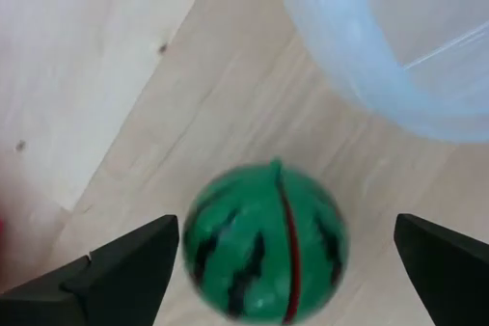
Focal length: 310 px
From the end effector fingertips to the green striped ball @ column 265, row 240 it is 1 centimeter.
